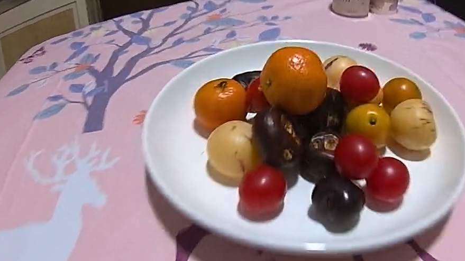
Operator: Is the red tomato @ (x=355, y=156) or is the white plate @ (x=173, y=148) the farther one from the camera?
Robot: white plate
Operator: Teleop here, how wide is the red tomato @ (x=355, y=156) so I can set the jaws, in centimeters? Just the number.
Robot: 2.6
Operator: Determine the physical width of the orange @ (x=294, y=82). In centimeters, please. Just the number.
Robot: 4.6
